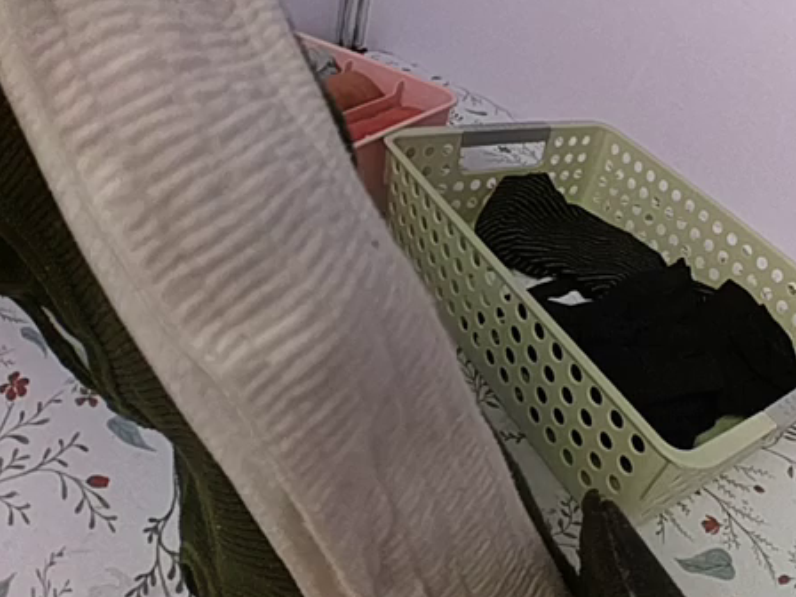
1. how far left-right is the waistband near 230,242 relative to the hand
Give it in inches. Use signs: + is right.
-0.9
